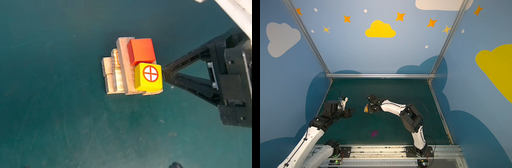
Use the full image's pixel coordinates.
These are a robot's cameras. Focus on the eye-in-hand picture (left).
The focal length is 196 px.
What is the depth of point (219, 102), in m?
0.196
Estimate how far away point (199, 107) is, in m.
0.311
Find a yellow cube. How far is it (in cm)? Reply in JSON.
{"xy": [149, 77], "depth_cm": 24.1}
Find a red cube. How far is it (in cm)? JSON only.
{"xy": [141, 51], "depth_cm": 25.6}
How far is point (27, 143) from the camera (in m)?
0.246
